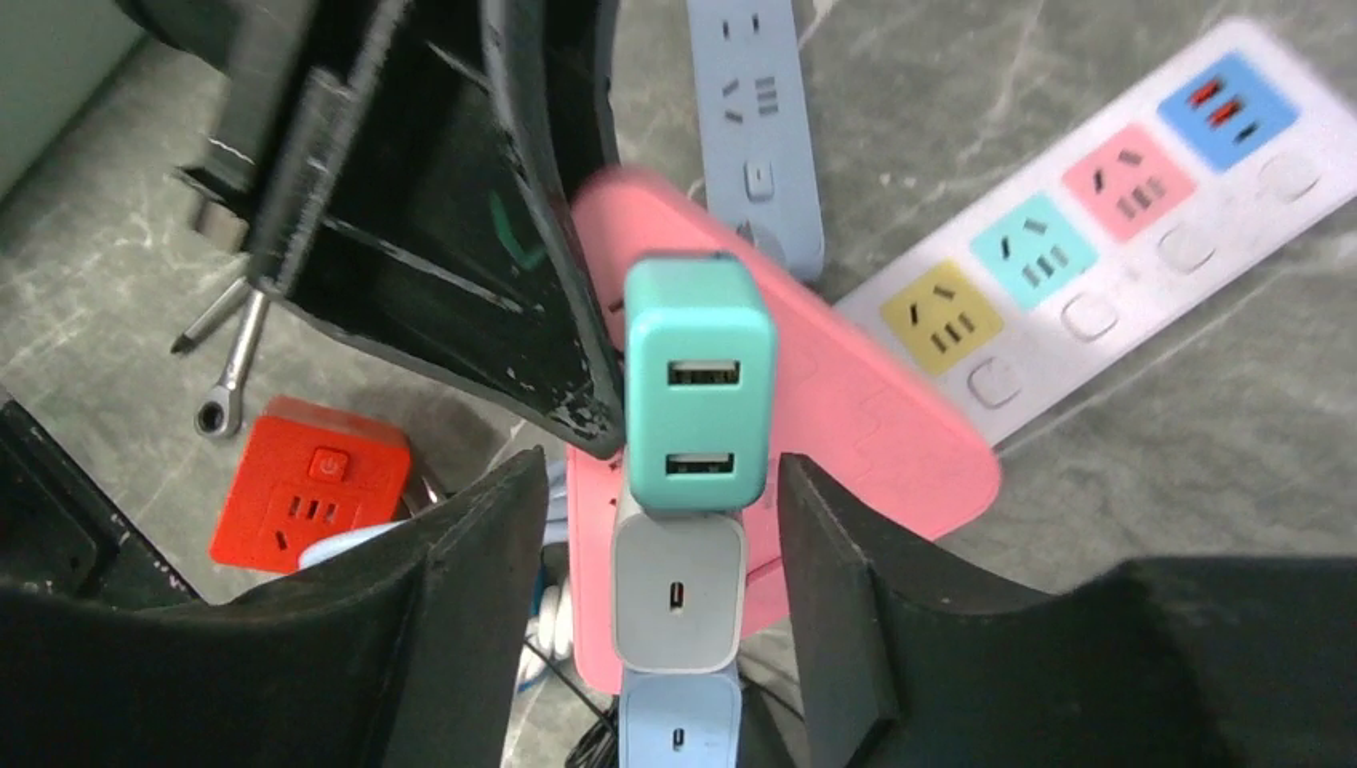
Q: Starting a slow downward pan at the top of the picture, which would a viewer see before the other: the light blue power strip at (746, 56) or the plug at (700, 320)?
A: the light blue power strip
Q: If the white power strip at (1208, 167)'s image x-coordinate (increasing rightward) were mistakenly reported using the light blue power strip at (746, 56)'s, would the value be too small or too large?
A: too small
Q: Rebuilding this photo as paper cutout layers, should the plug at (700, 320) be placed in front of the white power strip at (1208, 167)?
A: yes
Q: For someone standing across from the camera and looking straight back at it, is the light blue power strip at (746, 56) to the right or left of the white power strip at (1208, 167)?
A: right
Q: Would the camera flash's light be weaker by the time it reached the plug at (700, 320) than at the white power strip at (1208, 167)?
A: no
